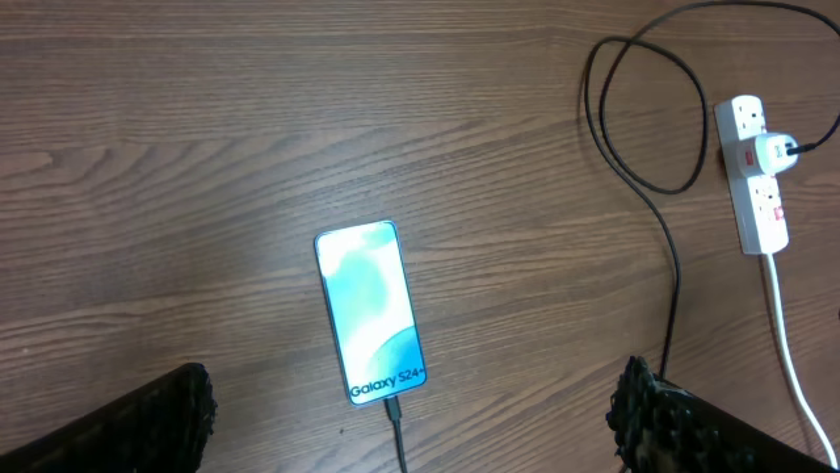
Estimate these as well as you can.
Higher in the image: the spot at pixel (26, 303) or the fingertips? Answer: the spot at pixel (26, 303)
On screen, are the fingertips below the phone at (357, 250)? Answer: yes
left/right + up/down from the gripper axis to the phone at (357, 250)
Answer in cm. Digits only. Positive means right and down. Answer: -5.8, 10.9
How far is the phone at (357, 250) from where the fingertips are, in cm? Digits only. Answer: 30.0
